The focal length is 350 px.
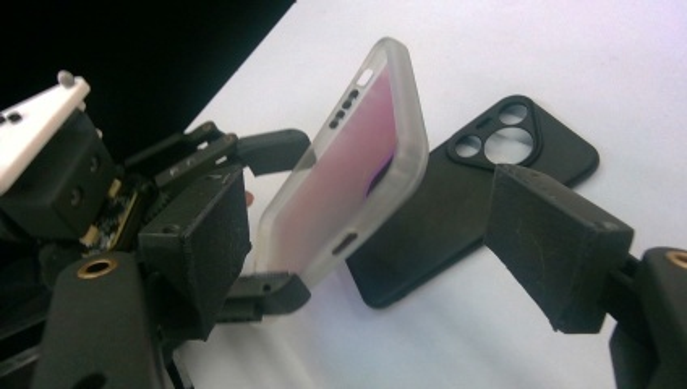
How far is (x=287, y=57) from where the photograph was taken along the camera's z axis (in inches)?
17.11

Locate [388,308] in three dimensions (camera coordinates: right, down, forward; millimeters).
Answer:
(29, 74, 226)

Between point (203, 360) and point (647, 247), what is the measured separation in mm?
306

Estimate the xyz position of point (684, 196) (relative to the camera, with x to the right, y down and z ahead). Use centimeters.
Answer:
(17.1, 0.1, 17.6)

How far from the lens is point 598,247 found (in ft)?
0.220

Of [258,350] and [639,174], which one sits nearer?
[639,174]

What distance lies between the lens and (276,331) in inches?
10.27

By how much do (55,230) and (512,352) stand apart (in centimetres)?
22.3

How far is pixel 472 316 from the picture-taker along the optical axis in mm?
199

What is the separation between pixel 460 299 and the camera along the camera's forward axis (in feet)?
0.678

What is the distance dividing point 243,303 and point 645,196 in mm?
207

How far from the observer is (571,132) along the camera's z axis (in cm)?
20.9

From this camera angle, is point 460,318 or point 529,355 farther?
point 460,318

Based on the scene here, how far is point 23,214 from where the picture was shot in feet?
0.456

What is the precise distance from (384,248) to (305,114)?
18.7 centimetres

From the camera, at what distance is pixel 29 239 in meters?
0.146

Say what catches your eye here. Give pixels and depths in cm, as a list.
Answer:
- black phone case [454,211]: 22.2 cm

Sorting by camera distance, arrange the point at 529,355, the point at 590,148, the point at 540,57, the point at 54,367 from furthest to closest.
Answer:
the point at 540,57
the point at 590,148
the point at 529,355
the point at 54,367
